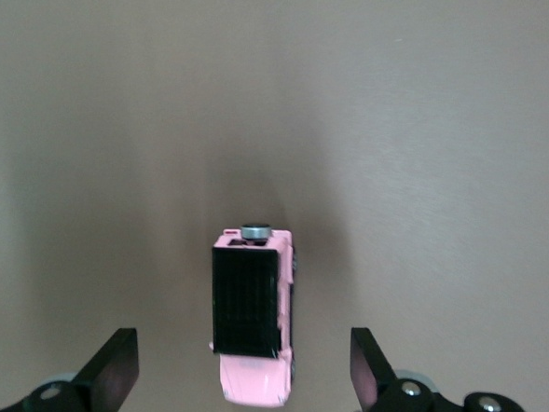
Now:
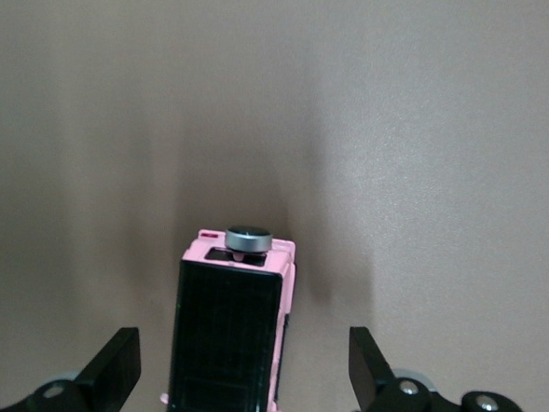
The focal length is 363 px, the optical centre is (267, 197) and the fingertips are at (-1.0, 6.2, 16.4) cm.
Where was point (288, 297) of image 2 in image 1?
[288, 269]
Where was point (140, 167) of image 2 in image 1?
[179, 187]
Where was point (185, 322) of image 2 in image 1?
[218, 288]
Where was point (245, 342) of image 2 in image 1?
[258, 297]
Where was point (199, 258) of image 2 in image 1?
[223, 245]
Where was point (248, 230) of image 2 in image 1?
[255, 225]
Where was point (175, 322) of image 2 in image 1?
[213, 289]
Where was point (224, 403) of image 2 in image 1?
[250, 339]
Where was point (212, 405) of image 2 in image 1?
[243, 341]
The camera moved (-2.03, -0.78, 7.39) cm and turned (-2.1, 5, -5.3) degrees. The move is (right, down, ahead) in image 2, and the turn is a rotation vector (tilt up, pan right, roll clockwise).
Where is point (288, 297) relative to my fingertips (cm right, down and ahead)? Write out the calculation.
Same point in image 1: (288, 269)
Lens distortion: small
Corrected for the turn = (288, 269) rotated by (2.1, -5, 5.3) degrees = (250, 255)
Parallax in y = 255 - 297 = -42 px
Pixels from centre = 255 - 197 = 58 px
Depth = (focal length * move down - pixels from centre * move ahead) / parallax = (363 * (-0.78) - 58 * 7.39) / (-42) = (-283.14 - 428.62) / (-42) = -711.76 / (-42) = 16.9 cm
Right of the camera = (x - centre x) * depth / focal length = (288 - 267) * 16.9 / 363 = 1.0 cm
Down from the camera = (y - centre y) * depth / focal length = (297 - 197) * 16.9 / 363 = 4.7 cm
From the fingertips = (right, down, depth) - fingertips = (1.0, 4.7, 16.9) - (-1.0, 6.2, 16.4) = (2.0, -1.5, 0.5) cm
If I closed now, would that point be between the fingertips? maybe
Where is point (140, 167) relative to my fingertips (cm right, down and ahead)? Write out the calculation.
Same point in image 1: (179, 187)
Lens distortion: small
Corrected for the turn = (179, 187) rotated by (2.1, -5, 5.3) degrees = (146, 163)
Parallax in x = 146 - 140 = 6 px, too small to triangulate
Depth ≈ 19.9 cm
Right of the camera = (x - centre x) * depth / focal length = (140 - 267) * 19.9 / 363 = -7.0 cm
Down from the camera = (y - centre y) * depth / focal length = (167 - 197) * 19.9 / 363 = -1.6 cm
From the fingertips = (right, down, depth) - fingertips = (-7.0, -1.6, 19.9) - (-1.0, 6.2, 16.4) = (-6.0, -7.8, 3.5) cm
If I closed now, would that point be between the fingertips? no
